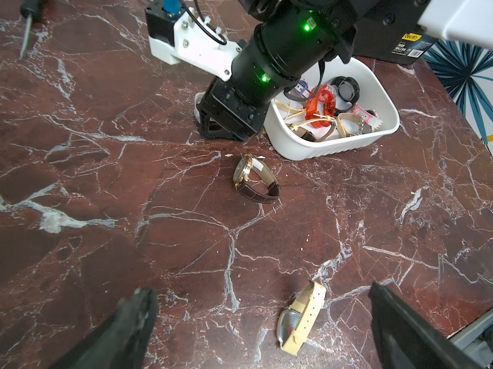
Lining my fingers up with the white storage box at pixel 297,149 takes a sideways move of 4.7 cm to the right.
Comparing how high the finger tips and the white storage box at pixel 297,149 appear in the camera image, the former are lower.
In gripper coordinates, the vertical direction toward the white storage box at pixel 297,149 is down.
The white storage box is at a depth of 30.1 cm.
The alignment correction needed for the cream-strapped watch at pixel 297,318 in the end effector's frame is 3.9 cm to the right and 16.6 cm down.
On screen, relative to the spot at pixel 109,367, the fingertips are higher.
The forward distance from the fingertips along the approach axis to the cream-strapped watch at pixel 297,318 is 9.0 cm.
